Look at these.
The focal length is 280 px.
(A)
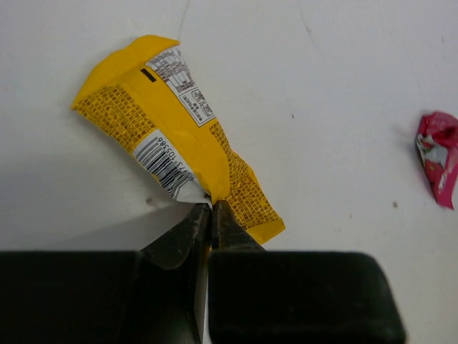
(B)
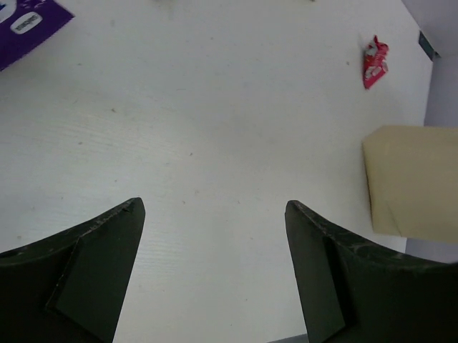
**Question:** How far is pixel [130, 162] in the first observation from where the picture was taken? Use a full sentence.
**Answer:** The camera is separated from pixel [130, 162] in the first observation by 14.6 cm.

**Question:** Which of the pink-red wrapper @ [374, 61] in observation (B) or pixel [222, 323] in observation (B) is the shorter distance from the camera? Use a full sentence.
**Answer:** Comparing the pink-red wrapper @ [374, 61] in observation (B) with pixel [222, 323] in observation (B), the nearer to the camera is pixel [222, 323] in observation (B).

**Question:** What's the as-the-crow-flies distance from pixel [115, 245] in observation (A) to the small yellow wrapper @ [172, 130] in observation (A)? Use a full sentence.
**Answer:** Measured point to point, pixel [115, 245] in observation (A) and the small yellow wrapper @ [172, 130] in observation (A) are 6.5 cm apart.

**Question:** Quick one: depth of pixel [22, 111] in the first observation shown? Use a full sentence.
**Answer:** Pixel [22, 111] in the first observation shown appears at a camera distance of 12.7 cm.

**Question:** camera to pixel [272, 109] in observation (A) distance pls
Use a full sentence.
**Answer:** The depth of pixel [272, 109] in observation (A) is 18.7 cm.

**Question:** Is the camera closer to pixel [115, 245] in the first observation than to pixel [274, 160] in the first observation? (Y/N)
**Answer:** Y

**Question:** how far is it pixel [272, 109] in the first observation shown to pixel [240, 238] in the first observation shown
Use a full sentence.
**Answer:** distance from pixel [272, 109] in the first observation shown to pixel [240, 238] in the first observation shown is roughly 11.9 cm

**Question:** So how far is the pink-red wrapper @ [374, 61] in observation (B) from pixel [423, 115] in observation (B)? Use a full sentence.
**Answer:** The direct distance between the pink-red wrapper @ [374, 61] in observation (B) and pixel [423, 115] in observation (B) works out to 32.6 cm.

